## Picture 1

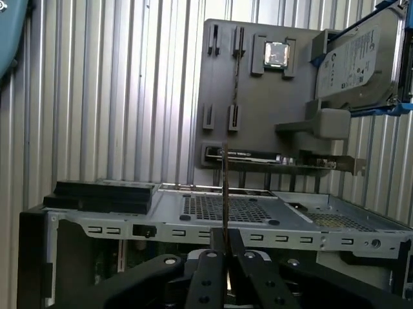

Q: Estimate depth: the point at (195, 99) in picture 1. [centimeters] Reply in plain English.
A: From where the picture was taken, the point at (195, 99) in picture 1 is about 37.2 centimeters away.
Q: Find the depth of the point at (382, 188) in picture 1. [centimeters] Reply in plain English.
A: The point at (382, 188) in picture 1 sits 40.2 centimeters from the camera.
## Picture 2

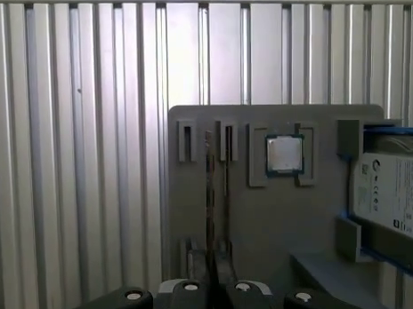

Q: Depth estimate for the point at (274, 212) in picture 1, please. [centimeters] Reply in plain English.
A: The picture puts the point at (274, 212) in picture 1 at a depth of 26.9 centimeters.
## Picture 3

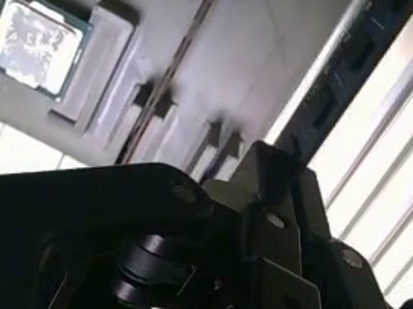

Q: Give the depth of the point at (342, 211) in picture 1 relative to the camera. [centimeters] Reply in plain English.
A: Relative to the camera, the point at (342, 211) in picture 1 sits at a depth of 34.5 centimeters.
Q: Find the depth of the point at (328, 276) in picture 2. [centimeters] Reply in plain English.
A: Measured from the camera, the point at (328, 276) in picture 2 is 29.2 centimeters away.
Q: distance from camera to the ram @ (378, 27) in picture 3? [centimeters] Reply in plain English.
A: The distance between the camera and the ram @ (378, 27) in picture 3 comes out to 13.7 centimeters.
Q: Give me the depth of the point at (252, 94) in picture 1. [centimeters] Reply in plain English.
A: The estimated depth of the point at (252, 94) in picture 1 from the camera is 36.8 centimeters.
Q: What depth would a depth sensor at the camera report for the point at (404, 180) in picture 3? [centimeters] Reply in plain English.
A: The camera is separated from the point at (404, 180) in picture 3 by 28.5 centimeters.
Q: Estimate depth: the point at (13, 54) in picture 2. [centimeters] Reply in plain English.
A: The camera is separated from the point at (13, 54) in picture 2 by 30.4 centimeters.
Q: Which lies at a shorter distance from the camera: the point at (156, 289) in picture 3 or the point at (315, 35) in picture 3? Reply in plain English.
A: Of the point at (156, 289) in picture 3 and the point at (315, 35) in picture 3, the shallower in depth is the point at (156, 289) in picture 3.
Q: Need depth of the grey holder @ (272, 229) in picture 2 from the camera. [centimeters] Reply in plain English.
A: The grey holder @ (272, 229) in picture 2 appears at a camera distance of 33.6 centimeters.
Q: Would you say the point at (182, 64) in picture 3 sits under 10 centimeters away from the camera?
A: No.
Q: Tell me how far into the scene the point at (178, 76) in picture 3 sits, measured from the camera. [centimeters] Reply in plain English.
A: As far as I can tell, the point at (178, 76) in picture 3 is 26.7 centimeters from the camera.
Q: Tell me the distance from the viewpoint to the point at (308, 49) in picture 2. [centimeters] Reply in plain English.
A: As far as I can tell, the point at (308, 49) in picture 2 is 33.6 centimeters from the camera.
